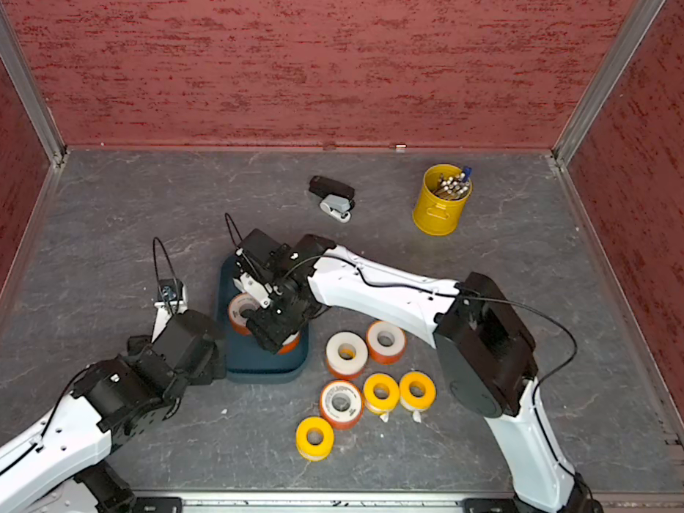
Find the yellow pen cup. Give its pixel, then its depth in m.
(446, 189), 0.944 m
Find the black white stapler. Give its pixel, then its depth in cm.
(336, 201), 109.8 cm
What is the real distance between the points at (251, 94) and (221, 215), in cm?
26.9
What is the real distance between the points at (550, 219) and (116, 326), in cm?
89.9
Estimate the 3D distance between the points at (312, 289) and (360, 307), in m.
0.064
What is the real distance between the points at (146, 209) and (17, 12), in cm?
44.7
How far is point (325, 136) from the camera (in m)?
1.251
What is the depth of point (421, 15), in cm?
99.6
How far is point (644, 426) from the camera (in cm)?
85.9
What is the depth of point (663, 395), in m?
0.934
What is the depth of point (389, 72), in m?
1.101
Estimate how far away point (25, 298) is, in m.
1.002
